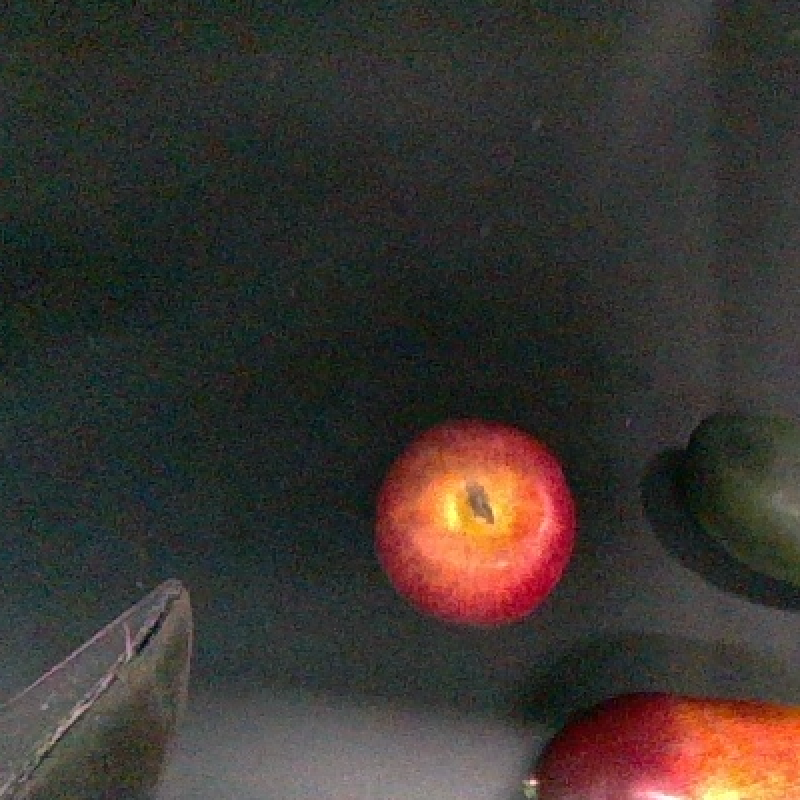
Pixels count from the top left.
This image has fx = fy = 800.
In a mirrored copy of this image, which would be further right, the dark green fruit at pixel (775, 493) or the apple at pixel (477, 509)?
the apple
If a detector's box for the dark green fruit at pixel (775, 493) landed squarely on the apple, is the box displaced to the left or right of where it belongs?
left
